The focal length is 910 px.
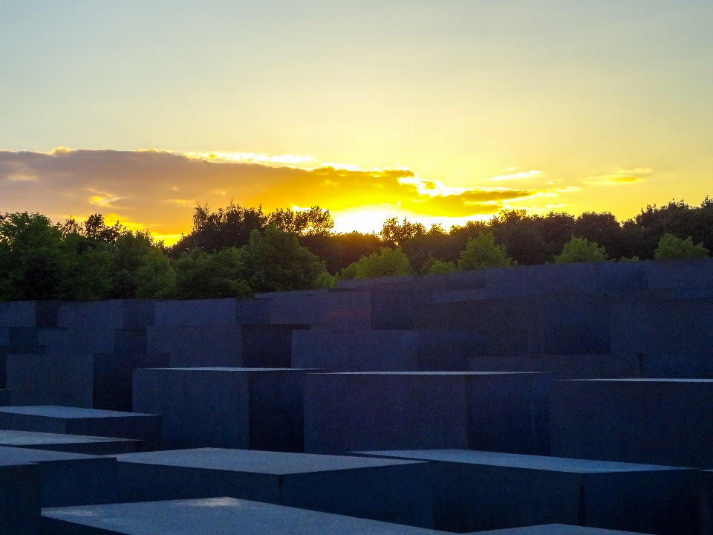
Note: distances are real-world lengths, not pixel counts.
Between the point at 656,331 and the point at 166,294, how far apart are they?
32947 mm

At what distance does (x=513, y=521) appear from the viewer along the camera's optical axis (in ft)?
23.4

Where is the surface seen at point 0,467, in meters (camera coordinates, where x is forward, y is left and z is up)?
(4.66, 1.83, -1.03)

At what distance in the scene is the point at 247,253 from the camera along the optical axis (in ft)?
158

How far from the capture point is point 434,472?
7.64 metres

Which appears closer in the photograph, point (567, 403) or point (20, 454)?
point (20, 454)

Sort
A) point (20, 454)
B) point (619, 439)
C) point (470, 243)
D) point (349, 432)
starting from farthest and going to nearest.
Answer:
point (470, 243)
point (349, 432)
point (619, 439)
point (20, 454)

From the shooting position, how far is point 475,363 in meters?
13.2

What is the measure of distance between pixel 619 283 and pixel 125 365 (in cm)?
1034

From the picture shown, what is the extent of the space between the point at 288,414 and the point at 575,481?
6.64 metres

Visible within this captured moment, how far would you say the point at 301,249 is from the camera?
4753cm

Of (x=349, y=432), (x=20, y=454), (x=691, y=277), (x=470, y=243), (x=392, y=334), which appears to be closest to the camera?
(x=20, y=454)

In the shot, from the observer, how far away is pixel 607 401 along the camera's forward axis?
8.91m

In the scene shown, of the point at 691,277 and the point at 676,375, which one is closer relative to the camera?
the point at 676,375

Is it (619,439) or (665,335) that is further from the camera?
(665,335)

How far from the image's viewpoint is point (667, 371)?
11703 millimetres

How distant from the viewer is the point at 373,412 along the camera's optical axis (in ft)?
35.8

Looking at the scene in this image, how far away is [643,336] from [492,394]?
4.26 meters

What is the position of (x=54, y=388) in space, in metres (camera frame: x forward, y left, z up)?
(16.98, 5.67, -2.28)

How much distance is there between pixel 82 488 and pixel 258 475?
128cm

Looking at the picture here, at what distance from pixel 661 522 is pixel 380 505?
7.85ft

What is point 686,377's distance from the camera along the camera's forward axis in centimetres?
1145

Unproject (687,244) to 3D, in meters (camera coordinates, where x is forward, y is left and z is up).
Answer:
(43.34, -15.84, 1.08)
